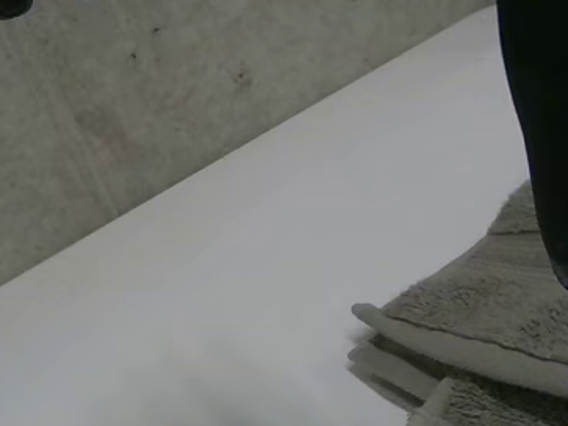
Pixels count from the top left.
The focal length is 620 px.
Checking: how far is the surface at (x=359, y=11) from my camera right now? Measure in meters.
About 0.828 meters from the camera.
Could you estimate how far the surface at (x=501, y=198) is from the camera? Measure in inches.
It's about 16.2 inches away.
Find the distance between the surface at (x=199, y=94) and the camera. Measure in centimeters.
It's about 72.6 centimeters away.
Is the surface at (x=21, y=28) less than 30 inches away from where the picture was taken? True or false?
True
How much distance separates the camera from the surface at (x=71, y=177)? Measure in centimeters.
Roughly 66.3 centimeters from the viewpoint.
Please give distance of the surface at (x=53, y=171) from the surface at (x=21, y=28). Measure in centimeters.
That's roughly 15.0 centimeters.
